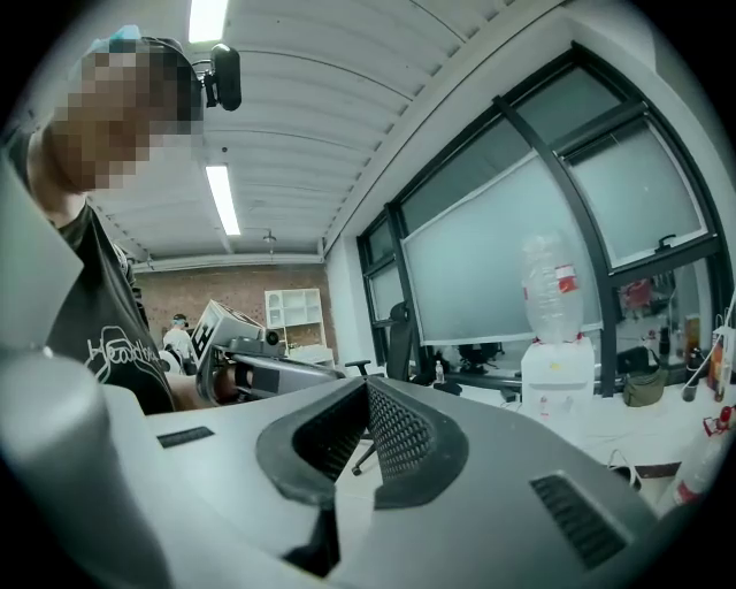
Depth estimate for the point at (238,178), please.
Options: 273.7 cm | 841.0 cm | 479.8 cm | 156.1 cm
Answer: 156.1 cm
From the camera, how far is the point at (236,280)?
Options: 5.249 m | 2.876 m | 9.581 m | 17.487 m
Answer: 2.876 m
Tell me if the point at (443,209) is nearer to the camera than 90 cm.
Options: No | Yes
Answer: No
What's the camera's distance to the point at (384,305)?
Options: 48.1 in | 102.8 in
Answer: 102.8 in
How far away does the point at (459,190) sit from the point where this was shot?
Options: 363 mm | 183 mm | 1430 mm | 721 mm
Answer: 1430 mm
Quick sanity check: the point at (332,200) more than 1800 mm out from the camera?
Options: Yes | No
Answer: Yes
